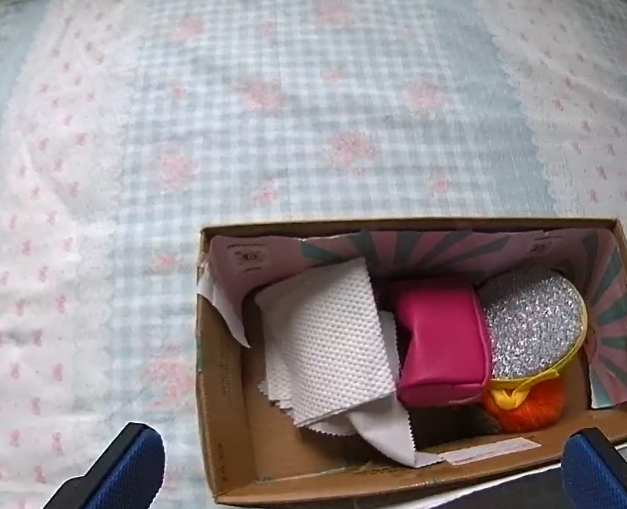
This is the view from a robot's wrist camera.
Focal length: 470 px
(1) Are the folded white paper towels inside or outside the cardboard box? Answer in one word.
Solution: Inside
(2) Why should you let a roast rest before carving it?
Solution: Resting lets the juices settle back through the meat, so less runs out when you cut it.
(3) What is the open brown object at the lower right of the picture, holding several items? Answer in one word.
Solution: Box
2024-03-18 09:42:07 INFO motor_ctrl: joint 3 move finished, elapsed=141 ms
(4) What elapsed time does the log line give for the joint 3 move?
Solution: 141 ms
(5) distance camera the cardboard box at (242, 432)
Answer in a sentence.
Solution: The depth is 31.7 centimeters.
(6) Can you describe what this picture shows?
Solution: An open cardboard container holding white paper towels, a pink item, a glittery silver item and something fuzzy and orange sits on a checked floral fabric, with two dark blue gripper fingers at the bottom edge.
